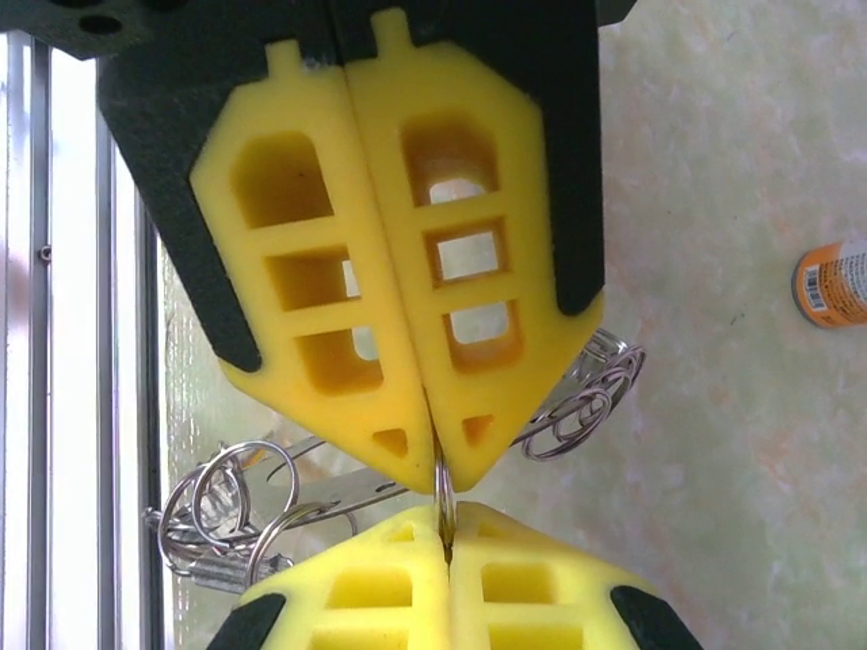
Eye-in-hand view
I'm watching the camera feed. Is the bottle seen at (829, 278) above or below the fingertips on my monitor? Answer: above
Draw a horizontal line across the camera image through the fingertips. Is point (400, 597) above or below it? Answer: below
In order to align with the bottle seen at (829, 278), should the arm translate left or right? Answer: right
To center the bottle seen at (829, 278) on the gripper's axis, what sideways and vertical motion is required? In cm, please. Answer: right 23 centimeters, down 3 centimeters
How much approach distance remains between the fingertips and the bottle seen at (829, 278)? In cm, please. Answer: approx. 22 centimeters
